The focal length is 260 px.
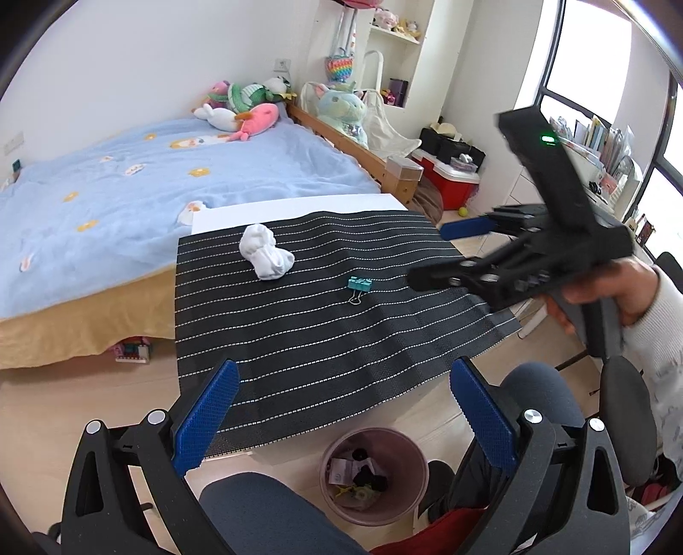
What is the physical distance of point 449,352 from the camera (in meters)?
0.274

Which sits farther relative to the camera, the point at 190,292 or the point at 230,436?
the point at 190,292

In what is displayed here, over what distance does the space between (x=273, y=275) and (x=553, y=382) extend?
38.7 centimetres

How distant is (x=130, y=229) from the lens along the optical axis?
405mm

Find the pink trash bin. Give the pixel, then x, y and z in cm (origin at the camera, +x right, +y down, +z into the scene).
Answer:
(374, 476), at (7.1, 45.3, 51.6)

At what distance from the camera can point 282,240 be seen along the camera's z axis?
35.5 centimetres

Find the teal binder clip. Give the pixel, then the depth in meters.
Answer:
(357, 287), 0.303 meters

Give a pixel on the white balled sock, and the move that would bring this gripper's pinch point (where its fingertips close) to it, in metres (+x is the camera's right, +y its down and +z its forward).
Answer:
(266,252), offset (-0.088, -0.076, 0.155)

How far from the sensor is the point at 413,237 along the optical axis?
0.416 meters

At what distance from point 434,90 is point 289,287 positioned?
176.7 centimetres

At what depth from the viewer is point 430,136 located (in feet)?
4.793

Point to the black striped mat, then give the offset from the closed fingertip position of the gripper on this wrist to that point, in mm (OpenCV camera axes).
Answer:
(320, 325), offset (-25, 2, 140)

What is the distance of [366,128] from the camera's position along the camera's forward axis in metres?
1.290

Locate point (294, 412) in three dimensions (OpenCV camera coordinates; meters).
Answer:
(-0.042, 0.104, 0.204)

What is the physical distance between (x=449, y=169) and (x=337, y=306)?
1494 mm

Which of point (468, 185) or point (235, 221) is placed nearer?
point (235, 221)

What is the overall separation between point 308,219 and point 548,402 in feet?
1.419

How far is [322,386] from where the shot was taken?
22.5cm

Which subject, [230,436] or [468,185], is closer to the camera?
[230,436]

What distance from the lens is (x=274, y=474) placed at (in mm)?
519

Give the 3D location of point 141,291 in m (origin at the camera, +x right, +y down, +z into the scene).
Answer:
(-0.418, 0.004, 0.424)
